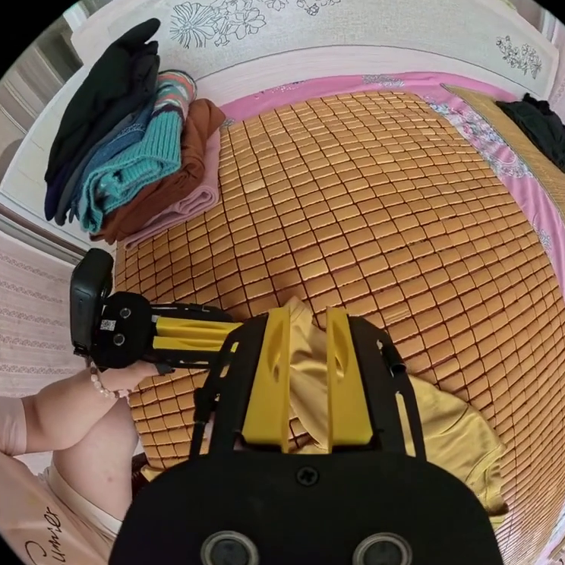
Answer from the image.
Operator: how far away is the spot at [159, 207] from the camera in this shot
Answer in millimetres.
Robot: 308
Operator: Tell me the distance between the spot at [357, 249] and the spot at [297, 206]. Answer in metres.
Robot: 0.110
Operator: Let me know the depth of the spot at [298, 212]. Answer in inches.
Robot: 12.1
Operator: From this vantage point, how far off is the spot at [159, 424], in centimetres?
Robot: 25.5
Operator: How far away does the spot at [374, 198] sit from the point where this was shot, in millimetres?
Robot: 288
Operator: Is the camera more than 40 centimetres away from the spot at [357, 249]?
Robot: nope
